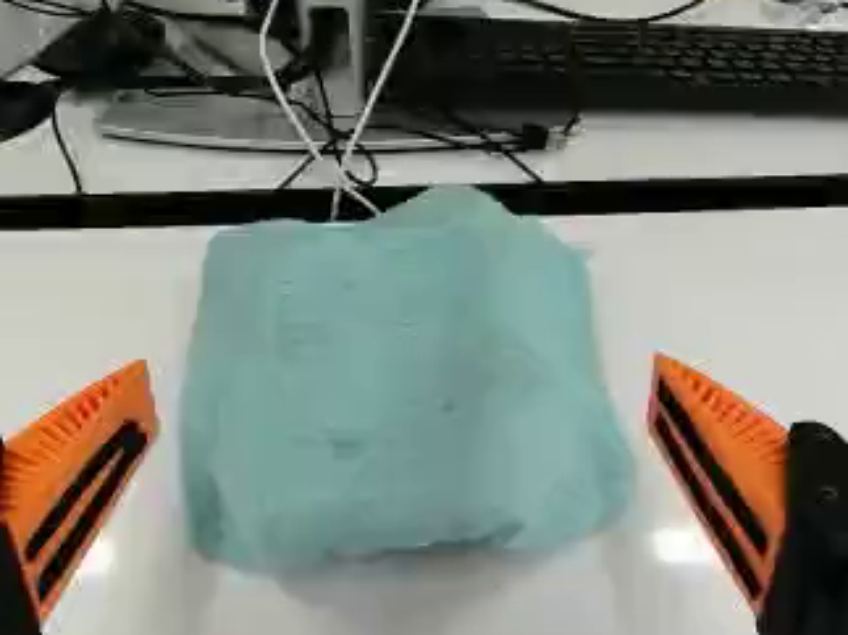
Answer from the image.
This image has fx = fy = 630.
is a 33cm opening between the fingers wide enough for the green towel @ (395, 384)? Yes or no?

yes

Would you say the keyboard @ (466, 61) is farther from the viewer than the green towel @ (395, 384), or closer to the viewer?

farther

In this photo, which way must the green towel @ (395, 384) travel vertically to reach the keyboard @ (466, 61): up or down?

up

